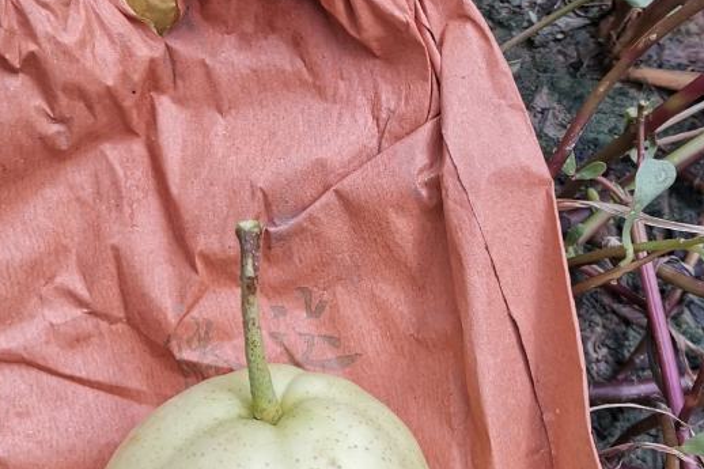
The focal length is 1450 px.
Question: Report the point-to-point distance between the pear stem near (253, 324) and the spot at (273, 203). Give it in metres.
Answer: Approximately 0.060 m.

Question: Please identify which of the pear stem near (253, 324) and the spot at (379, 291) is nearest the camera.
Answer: The pear stem near (253, 324).

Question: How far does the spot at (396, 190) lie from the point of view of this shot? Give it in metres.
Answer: Approximately 0.335 m.

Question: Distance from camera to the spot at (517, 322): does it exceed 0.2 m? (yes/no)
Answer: Yes.

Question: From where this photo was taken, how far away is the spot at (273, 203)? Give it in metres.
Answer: Approximately 0.343 m.

